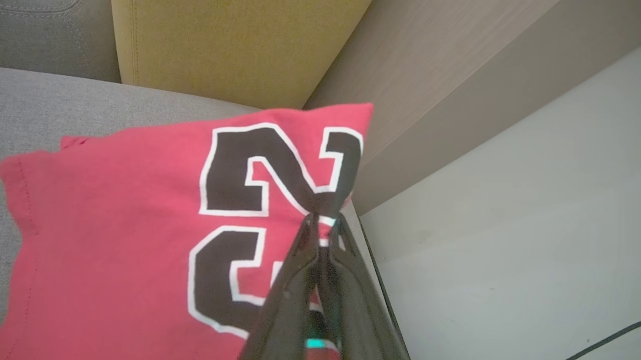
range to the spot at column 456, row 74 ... 280 millimetres
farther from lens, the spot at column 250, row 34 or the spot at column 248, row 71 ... the spot at column 248, row 71
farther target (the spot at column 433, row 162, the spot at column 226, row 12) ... the spot at column 433, row 162
